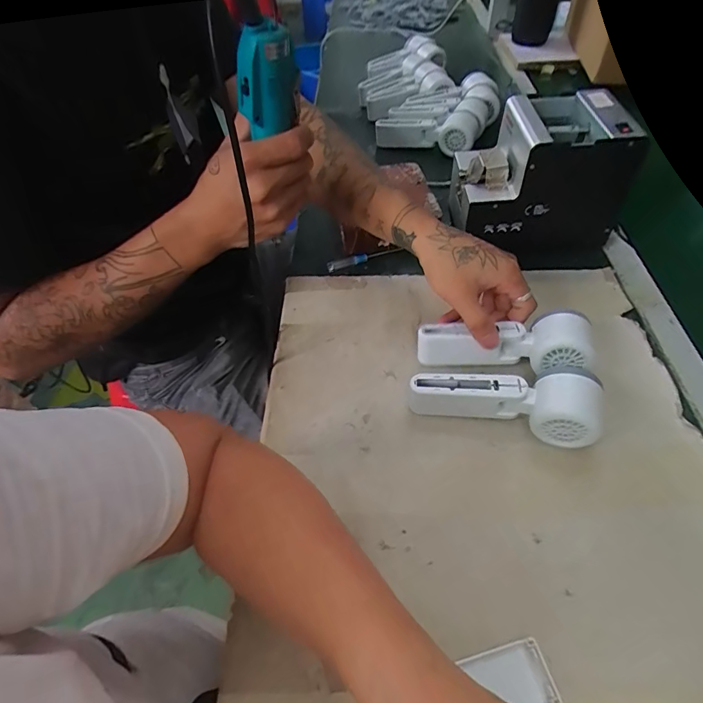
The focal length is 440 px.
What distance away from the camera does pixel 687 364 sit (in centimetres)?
45.2

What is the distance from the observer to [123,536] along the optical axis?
208 mm

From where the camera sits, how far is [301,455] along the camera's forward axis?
1.330 ft

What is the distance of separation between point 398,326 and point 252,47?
288 mm

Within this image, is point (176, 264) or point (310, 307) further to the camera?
point (310, 307)

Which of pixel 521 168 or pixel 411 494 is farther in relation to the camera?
pixel 521 168

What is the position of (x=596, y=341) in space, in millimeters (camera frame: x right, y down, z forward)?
(253, -10, 460)

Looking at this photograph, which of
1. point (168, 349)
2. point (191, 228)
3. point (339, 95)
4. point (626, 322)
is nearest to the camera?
point (191, 228)

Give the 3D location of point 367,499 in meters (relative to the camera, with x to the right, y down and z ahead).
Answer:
(0.014, 0.126, 0.378)

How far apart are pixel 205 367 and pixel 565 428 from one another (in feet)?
1.57

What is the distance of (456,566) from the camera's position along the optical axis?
34.4 cm

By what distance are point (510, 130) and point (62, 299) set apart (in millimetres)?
519

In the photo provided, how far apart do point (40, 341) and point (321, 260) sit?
1.142 feet

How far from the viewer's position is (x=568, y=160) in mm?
477

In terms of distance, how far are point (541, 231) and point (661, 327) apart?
0.556 feet

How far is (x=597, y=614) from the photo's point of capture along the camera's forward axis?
322mm

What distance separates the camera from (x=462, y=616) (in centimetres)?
32.2

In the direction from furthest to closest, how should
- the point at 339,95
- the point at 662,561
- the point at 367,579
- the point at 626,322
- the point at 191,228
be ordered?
the point at 339,95, the point at 626,322, the point at 191,228, the point at 662,561, the point at 367,579

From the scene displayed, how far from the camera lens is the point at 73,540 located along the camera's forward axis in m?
0.19

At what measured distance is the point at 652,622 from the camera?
0.32 m

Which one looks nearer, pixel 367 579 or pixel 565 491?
pixel 367 579

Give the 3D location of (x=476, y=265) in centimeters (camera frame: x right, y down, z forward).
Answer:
(11.9, -8.2, 42.3)

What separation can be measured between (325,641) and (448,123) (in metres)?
0.73
